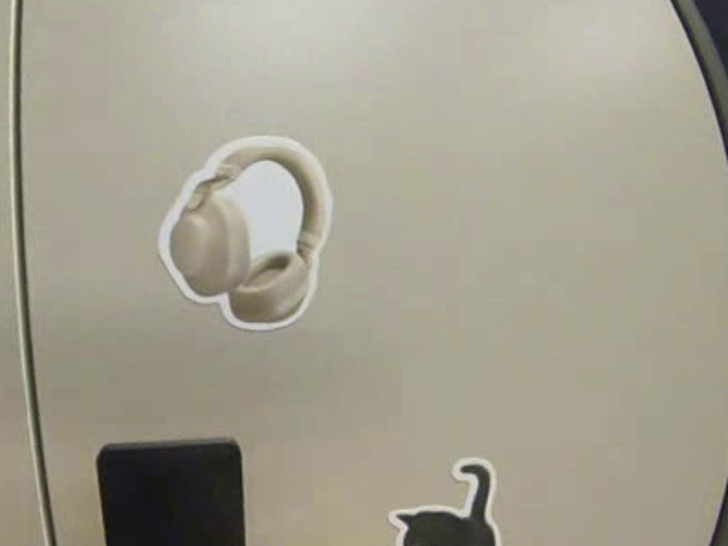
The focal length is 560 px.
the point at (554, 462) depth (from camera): 7 in
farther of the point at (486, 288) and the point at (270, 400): the point at (486, 288)
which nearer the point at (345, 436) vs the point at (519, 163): the point at (345, 436)
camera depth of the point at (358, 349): 6 in
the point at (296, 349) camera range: 6 in
